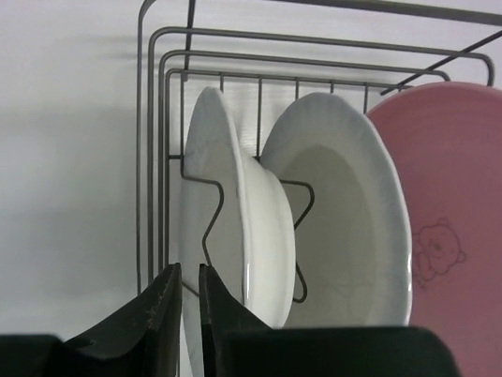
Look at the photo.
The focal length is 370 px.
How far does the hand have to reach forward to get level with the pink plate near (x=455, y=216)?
About 5.5 cm.
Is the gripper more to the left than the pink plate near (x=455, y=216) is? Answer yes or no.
Yes.
